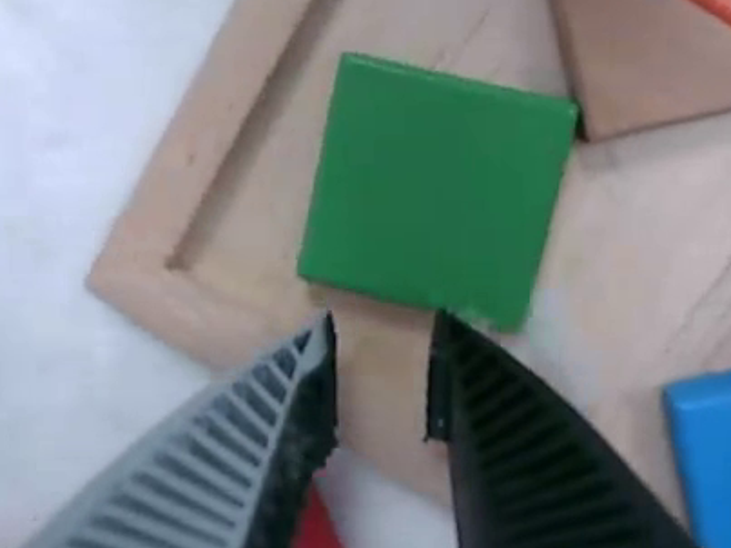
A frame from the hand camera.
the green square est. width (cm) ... 3.6
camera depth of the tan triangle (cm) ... 11.8
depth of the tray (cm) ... 12.5
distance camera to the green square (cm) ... 12.4
